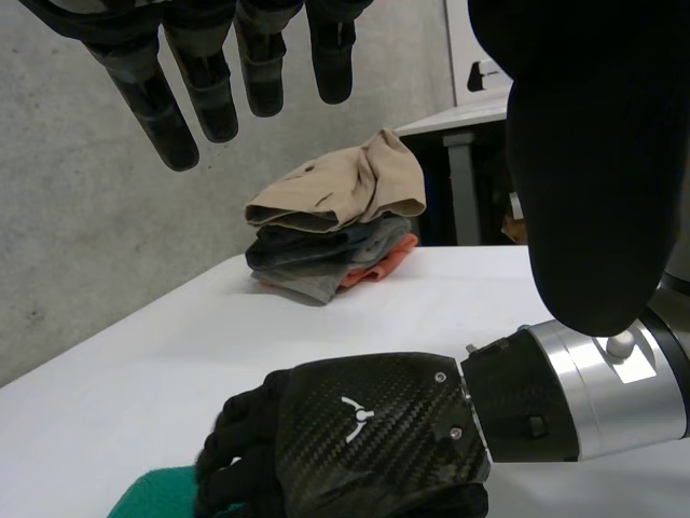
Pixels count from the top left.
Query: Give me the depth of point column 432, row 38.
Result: Roughly 223.7 cm.
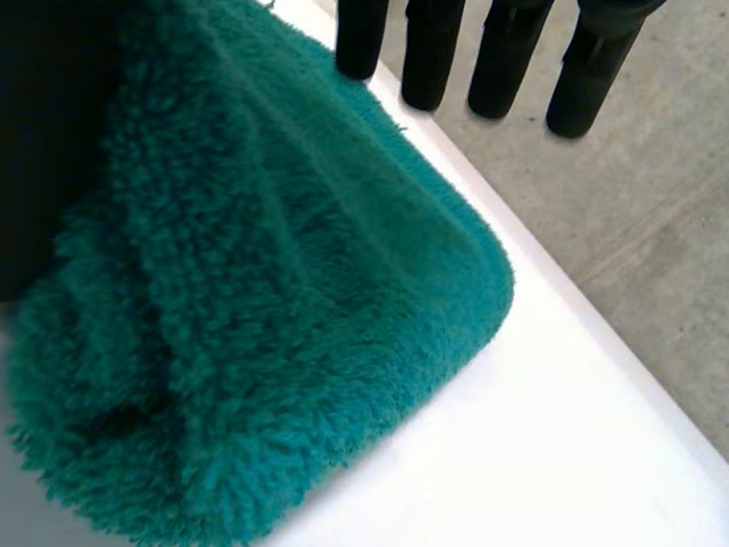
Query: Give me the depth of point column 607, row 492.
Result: Roughly 25.5 cm.
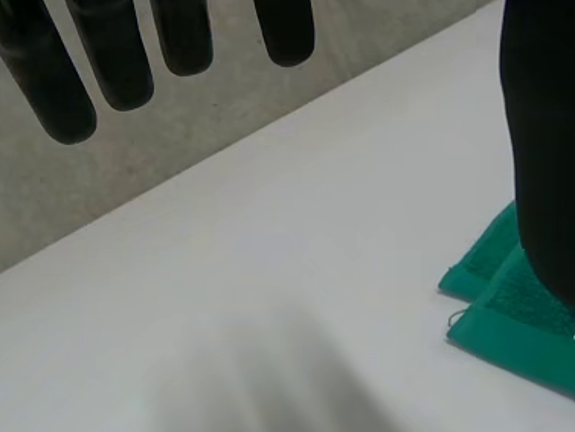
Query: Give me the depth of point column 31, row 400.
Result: Roughly 38.6 cm.
